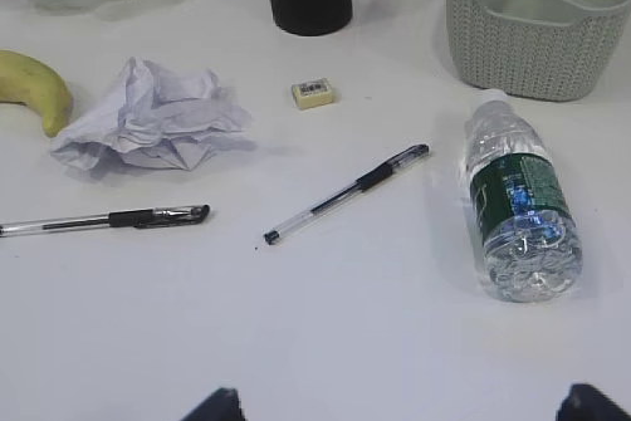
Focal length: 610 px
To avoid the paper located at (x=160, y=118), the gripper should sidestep right.
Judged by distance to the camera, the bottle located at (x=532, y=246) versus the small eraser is closer.
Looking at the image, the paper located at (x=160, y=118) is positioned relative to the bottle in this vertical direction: up.
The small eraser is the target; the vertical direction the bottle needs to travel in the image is up.
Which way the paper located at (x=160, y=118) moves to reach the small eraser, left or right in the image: right.
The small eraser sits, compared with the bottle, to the left in the photo.
